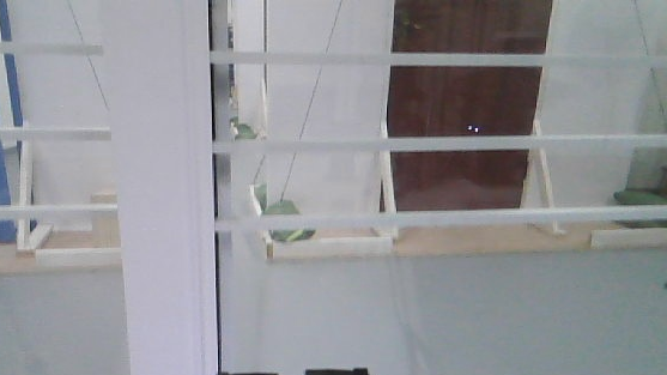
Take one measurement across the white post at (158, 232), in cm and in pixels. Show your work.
Actual size ≈ 7.5 cm
Edges: (120, 235), (213, 230)
Size in the image = √((213 - 120)² + (235 - 230)²) = 93 px
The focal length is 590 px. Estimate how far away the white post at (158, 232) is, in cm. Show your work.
Distance = focal length · actual size / size in the image = 590 · 7.5 / 93 = 47.6 cm
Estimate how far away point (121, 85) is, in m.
0.441
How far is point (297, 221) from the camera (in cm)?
51.7
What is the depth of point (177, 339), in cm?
52.0
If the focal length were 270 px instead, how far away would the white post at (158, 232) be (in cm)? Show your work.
Distance = focal length · actual size / size in the image = 270 · 7.5 / 93 = 21.8 cm
